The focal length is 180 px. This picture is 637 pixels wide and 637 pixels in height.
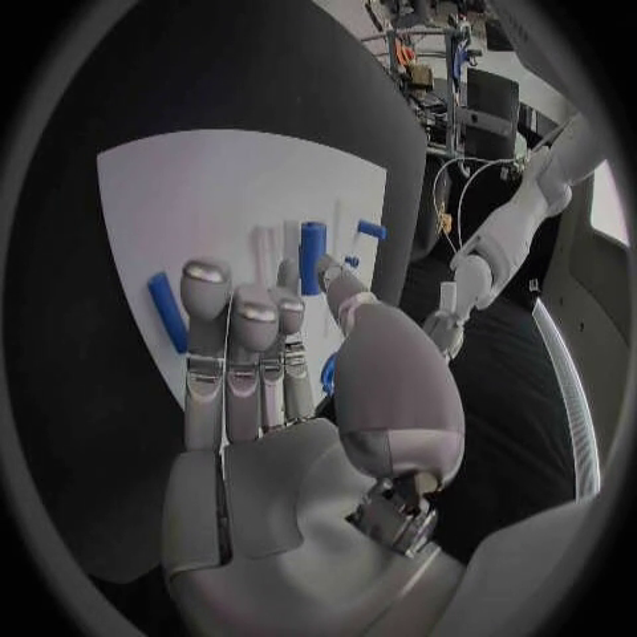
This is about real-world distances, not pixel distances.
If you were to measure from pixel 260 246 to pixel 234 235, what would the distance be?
1.09 inches

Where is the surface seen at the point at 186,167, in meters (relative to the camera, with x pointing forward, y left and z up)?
(0.087, 0.086, 0.081)

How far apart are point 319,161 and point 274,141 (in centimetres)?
5.9

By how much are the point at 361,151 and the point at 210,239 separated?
0.230 m

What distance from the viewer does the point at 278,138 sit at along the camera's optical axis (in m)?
0.124

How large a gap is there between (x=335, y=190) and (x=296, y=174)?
64 mm

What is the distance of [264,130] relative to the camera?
0.117 metres

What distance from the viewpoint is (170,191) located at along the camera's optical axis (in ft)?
0.280

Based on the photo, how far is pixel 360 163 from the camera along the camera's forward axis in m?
0.214

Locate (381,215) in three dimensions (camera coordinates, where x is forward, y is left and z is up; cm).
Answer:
(31.4, -13.4, 16.0)

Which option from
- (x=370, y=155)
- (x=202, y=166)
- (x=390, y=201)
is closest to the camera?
(x=202, y=166)

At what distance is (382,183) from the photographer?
0.918ft

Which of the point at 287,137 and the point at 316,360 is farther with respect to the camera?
the point at 316,360

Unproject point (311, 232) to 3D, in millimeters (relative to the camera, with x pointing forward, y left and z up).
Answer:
(156, 2, 62)

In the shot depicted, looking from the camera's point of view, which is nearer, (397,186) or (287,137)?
(287,137)

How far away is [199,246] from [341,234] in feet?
0.589

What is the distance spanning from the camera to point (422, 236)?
1237 mm

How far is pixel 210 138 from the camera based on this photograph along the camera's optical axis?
0.293 ft

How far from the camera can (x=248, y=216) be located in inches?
5.34

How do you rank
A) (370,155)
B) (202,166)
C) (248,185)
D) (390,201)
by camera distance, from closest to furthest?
(202,166), (248,185), (370,155), (390,201)

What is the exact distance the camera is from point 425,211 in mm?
1129

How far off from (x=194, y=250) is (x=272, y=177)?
8.2 cm

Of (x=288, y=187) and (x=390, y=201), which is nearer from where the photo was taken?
(x=288, y=187)
